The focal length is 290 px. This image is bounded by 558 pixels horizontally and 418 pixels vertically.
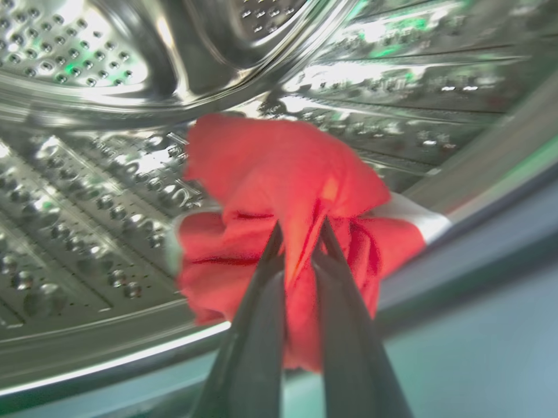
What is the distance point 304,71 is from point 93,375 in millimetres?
348

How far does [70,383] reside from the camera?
0.468 feet

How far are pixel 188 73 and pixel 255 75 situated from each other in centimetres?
8.1

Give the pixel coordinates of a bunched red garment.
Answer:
(281, 168)

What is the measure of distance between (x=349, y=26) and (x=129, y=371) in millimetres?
366

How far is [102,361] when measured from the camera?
0.497 ft

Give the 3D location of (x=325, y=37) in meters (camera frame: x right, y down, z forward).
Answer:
(0.055, -0.205, 0.332)

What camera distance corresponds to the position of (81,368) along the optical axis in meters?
0.147

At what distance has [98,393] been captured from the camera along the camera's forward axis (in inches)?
5.64

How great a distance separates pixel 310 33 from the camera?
0.337 m

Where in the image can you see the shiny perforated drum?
(55, 192)

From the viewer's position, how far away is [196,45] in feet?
1.090

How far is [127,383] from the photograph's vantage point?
0.149 metres

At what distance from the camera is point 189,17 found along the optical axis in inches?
12.07

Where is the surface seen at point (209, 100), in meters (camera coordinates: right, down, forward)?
(-0.089, -0.141, 0.378)
